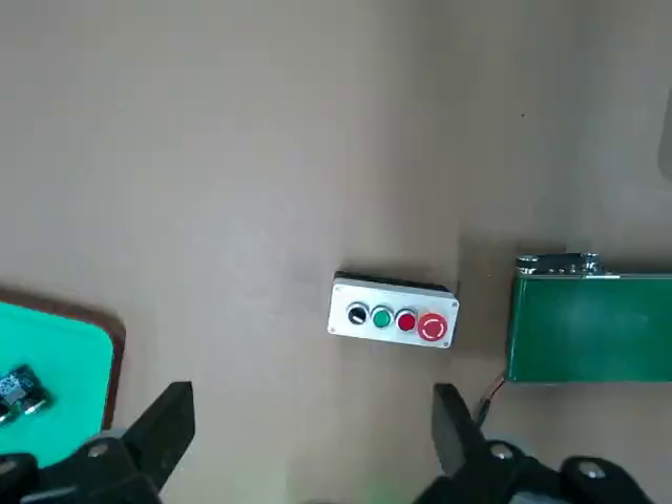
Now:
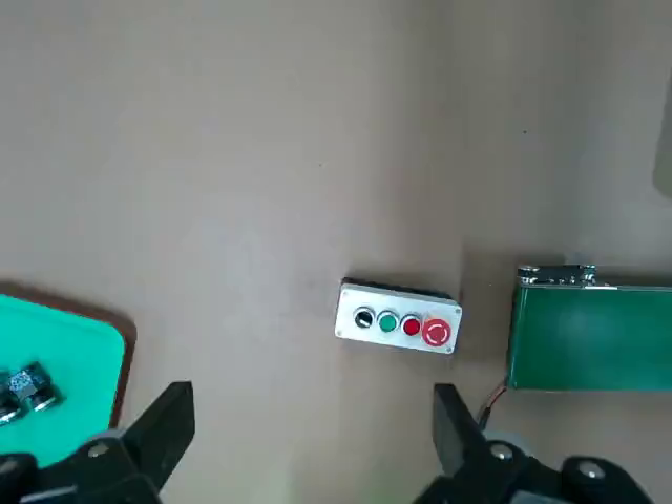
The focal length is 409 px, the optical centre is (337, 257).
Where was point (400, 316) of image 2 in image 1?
[394, 311]
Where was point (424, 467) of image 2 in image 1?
[423, 466]
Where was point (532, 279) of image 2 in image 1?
[531, 270]
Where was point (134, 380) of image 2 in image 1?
[126, 381]
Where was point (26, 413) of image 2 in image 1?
[17, 416]
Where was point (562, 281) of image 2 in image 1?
[562, 271]
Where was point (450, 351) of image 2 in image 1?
[447, 345]
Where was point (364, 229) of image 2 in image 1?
[357, 221]
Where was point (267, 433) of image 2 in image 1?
[262, 431]
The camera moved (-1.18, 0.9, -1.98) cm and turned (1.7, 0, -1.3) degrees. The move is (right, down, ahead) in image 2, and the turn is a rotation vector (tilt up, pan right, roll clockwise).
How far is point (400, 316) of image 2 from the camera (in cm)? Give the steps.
Match in image 1: (394, 311)
Lens distortion: small
With the camera's turn undone = (394, 311) rotated by (-1.7, 0, 1.3) degrees = (393, 325)
Parallax in y = 325 - 316 = 9 px, too small to triangulate
Estimated depth: about 56.6 cm
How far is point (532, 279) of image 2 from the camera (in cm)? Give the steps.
Match in image 1: (531, 270)
Lens distortion: small
With the camera's turn undone = (531, 270) rotated by (-1.7, 0, 1.3) degrees = (531, 287)
Parallax in y = 287 - 279 = 8 px, too small to triangulate
Estimated depth: about 56.5 cm
